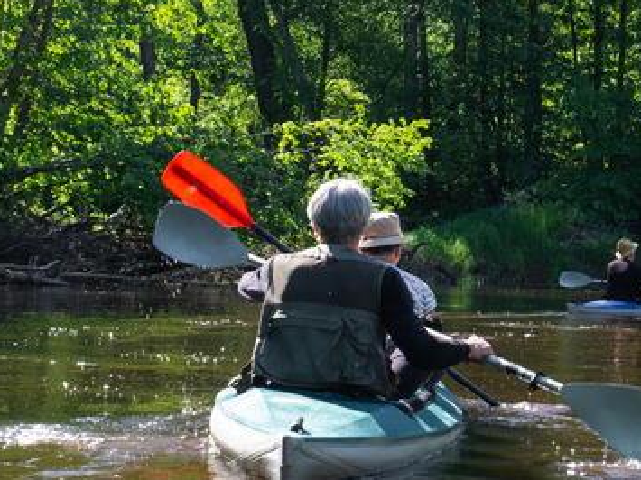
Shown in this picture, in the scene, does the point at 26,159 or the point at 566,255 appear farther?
the point at 566,255

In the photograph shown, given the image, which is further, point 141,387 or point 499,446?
point 141,387

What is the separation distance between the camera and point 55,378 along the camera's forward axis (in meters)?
8.58

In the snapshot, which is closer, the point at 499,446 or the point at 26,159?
the point at 499,446

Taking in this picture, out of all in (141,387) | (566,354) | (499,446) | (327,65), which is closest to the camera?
(499,446)

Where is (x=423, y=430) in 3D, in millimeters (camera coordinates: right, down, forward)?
(472, 872, 5827)

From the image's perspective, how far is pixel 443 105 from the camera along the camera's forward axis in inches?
1177

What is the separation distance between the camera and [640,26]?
96.3ft

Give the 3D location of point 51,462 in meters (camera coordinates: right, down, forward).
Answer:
(-1.18, 0.98, 5.72)

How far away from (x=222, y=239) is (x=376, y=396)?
2.03m

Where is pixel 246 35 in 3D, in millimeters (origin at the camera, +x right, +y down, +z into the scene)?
(-1836, -5108, 31787)

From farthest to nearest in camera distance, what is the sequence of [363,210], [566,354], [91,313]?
1. [91,313]
2. [566,354]
3. [363,210]

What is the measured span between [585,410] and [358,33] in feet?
82.5

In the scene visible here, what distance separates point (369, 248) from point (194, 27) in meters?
15.8

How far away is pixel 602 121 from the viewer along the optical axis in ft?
89.6

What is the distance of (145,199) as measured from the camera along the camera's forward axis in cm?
1702

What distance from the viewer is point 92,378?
866 cm

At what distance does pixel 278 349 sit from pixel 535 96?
2483 cm

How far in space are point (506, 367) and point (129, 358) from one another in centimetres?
404

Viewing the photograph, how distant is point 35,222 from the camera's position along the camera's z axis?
18.3 metres

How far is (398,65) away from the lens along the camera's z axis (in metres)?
30.5

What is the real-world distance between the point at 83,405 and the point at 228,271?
1178 centimetres

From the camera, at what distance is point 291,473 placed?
505 cm
